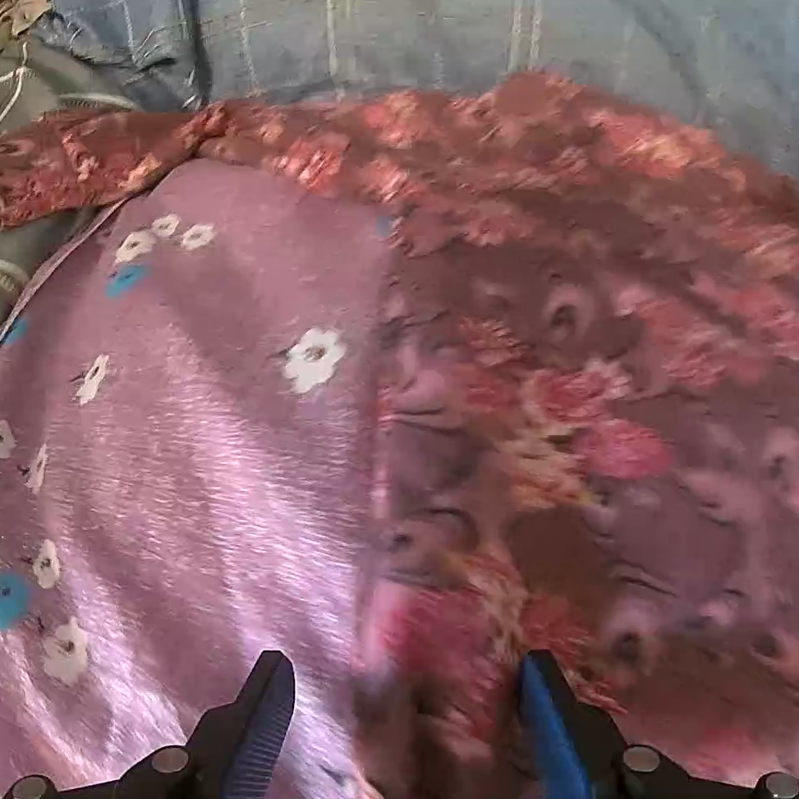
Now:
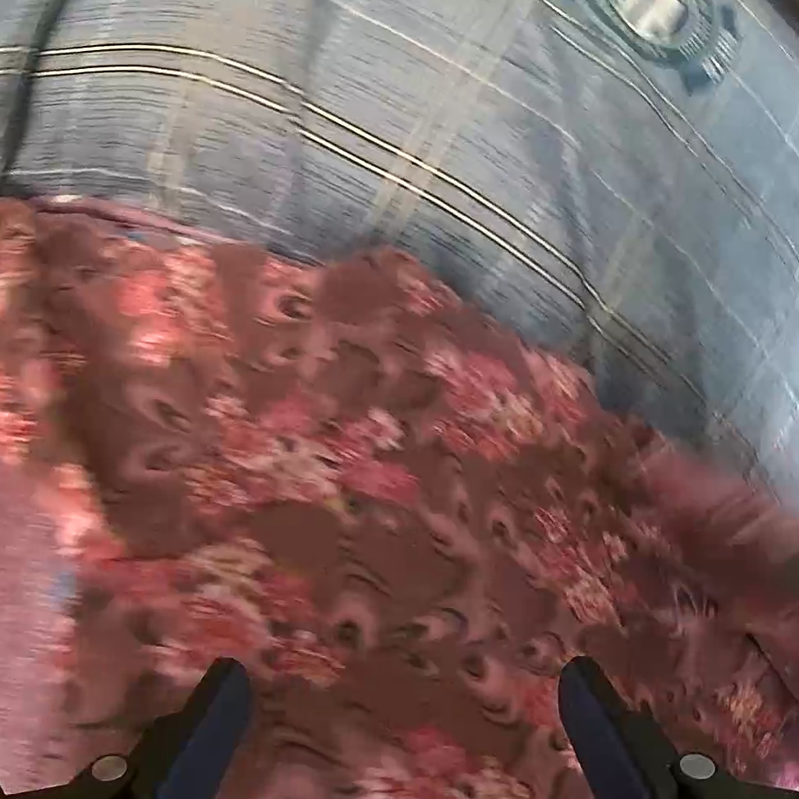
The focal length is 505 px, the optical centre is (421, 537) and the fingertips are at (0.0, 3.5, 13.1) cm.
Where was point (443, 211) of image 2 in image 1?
[562, 47]
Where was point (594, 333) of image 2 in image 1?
[711, 111]
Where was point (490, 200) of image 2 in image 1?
[593, 32]
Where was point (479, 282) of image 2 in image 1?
[611, 86]
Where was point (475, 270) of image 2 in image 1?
[604, 81]
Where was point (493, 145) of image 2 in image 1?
out of view
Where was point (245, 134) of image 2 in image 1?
[394, 28]
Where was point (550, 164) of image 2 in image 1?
[622, 0]
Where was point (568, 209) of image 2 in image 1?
[651, 28]
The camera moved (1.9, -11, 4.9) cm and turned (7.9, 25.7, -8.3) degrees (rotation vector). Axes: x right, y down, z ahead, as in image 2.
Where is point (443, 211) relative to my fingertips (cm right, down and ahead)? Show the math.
Match in image 1: (562, 47)
Lens distortion: too large to triangulate
Estimated depth ≈ 21.6 cm
Right of the camera ≈ 1.1 cm
Down from the camera ≈ -16.4 cm
Offset = (right, down, depth) - fingertips = (1.1, -16.4, 21.6) - (0.0, 3.5, 13.1) = (1.1, -19.9, 8.5) cm
If I closed now, would that point be between the fingertips? no
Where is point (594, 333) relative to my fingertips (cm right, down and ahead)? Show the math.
Match in image 1: (711, 111)
Lens distortion: too large to triangulate
Estimated depth ≈ 26.3 cm
Right of the camera ≈ 10.0 cm
Down from the camera ≈ -11.8 cm
Offset = (right, down, depth) - fingertips = (10.0, -11.8, 26.3) - (0.0, 3.5, 13.1) = (10.0, -15.3, 13.2) cm
If I closed now, would that point be between the fingertips? no
